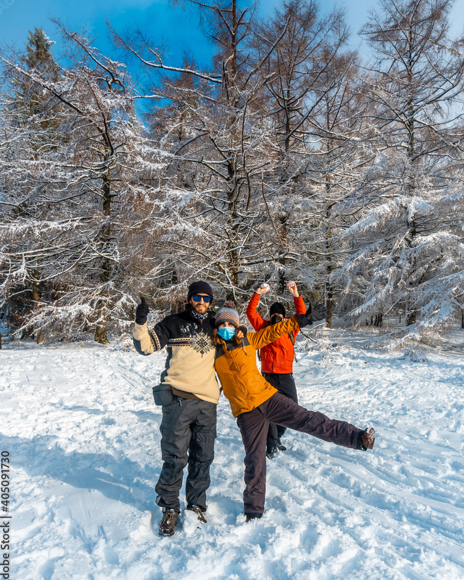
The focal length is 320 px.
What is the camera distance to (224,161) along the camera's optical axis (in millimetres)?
8557

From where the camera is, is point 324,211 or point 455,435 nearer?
point 455,435

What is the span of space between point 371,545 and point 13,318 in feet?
60.6

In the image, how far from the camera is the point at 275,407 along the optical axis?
283cm

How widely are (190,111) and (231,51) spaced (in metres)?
2.17

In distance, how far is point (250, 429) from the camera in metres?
2.76

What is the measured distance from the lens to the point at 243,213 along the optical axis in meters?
8.92

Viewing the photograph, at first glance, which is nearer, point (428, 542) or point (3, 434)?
point (428, 542)

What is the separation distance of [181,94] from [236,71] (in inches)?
68.8

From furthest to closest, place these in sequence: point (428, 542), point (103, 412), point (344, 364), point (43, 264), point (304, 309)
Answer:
point (43, 264), point (344, 364), point (103, 412), point (304, 309), point (428, 542)

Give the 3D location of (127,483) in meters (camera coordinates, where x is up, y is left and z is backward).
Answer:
(-1.96, 1.06, -3.26)

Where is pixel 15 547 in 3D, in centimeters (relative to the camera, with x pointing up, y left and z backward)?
(-186, 156, -233)

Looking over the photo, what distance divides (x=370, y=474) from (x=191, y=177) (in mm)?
8935

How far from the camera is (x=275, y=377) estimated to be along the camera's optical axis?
411 cm

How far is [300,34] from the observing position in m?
9.55

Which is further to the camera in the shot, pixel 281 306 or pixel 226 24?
pixel 226 24

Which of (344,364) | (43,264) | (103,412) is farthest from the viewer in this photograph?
(43,264)

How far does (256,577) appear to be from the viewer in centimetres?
203

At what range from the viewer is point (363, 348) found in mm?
10329

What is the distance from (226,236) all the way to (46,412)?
18.5 ft

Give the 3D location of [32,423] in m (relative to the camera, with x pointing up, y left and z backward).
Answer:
(-1.95, 2.91, -4.71)

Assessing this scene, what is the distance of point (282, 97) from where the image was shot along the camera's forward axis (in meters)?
9.68

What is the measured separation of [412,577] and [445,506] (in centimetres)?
103
